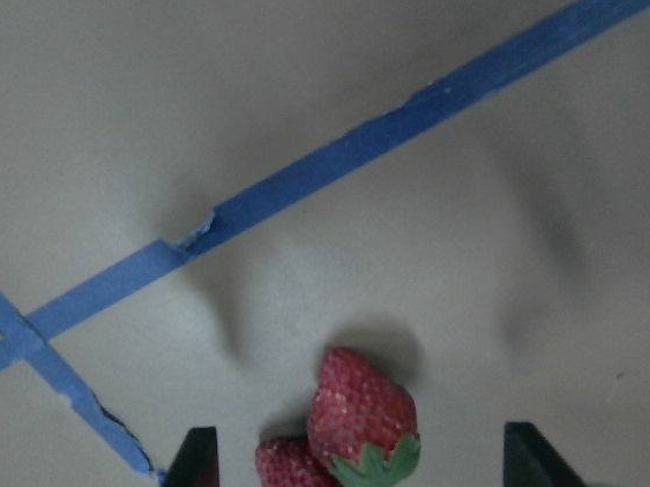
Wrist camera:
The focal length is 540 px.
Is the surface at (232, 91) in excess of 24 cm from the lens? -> no
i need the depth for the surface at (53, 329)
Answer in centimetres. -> about 15 cm
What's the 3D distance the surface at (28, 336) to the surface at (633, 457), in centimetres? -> about 20 cm
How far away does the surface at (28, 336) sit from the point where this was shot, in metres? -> about 0.15 m
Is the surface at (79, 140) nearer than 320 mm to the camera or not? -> yes
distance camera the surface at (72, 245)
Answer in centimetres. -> about 14 cm
